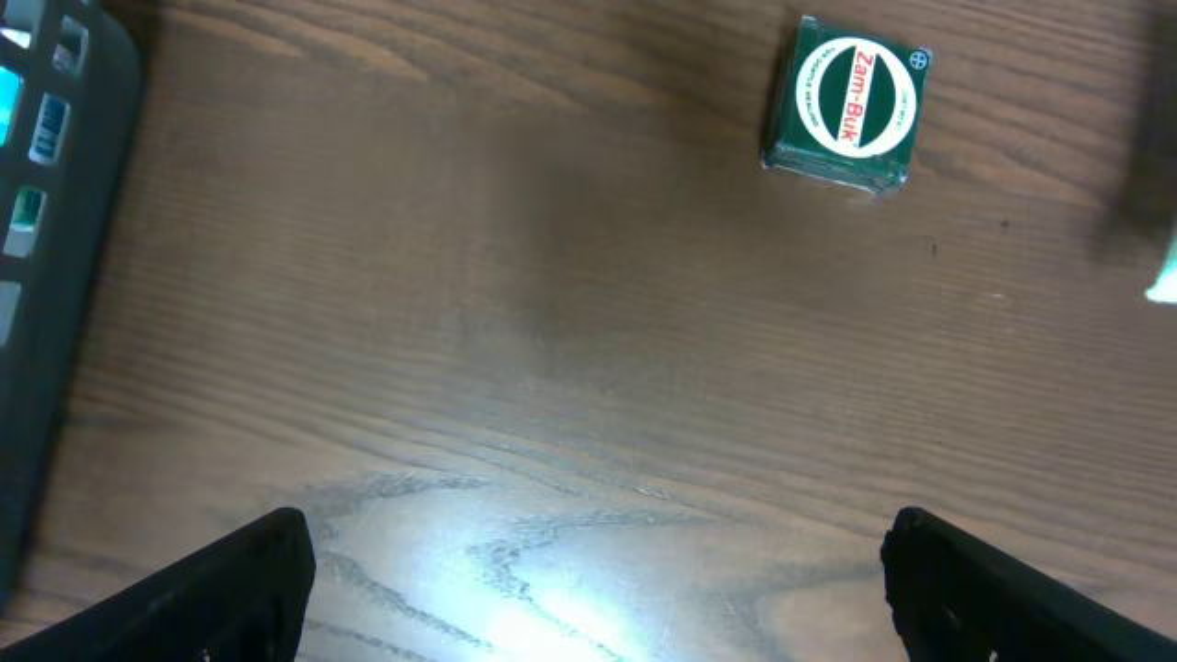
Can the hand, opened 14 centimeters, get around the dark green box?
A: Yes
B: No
A
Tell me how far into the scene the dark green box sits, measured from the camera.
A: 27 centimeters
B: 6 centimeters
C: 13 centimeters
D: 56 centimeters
A
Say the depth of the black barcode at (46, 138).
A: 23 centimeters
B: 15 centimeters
A
